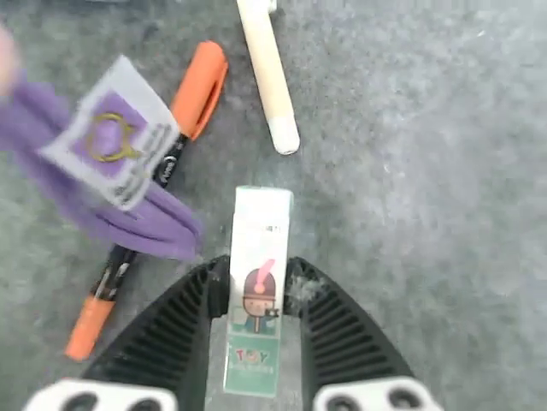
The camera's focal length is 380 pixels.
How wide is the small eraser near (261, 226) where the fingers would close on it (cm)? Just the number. 1.7
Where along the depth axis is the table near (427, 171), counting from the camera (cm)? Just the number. 18.0
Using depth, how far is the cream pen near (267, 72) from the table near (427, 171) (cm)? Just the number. 8.7
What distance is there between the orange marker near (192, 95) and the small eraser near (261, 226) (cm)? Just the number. 7.4
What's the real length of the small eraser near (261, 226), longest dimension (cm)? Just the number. 6.8
